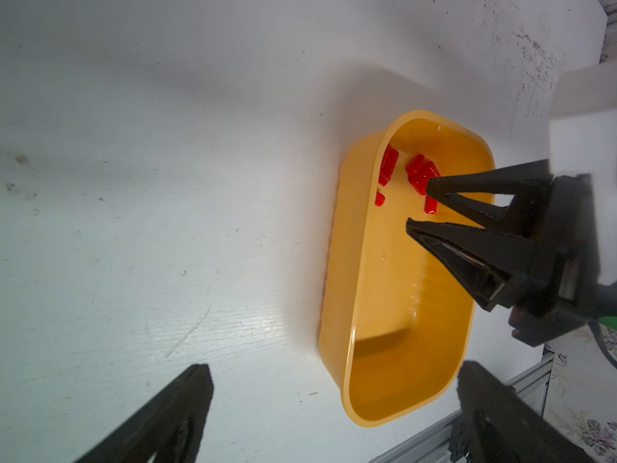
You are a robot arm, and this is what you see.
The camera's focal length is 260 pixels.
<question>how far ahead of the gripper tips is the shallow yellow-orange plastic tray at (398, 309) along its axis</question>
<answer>Roughly 6.6 in.</answer>
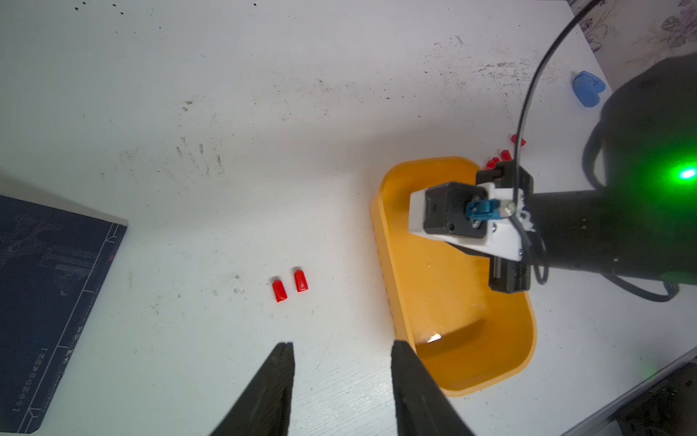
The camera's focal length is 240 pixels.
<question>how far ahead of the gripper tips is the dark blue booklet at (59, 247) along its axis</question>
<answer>Roughly 5.7 in.</answer>
